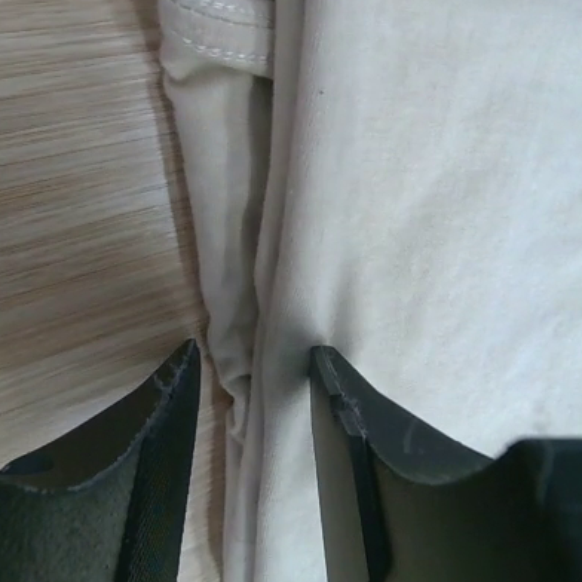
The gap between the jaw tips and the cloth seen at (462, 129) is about 8.2 centimetres.
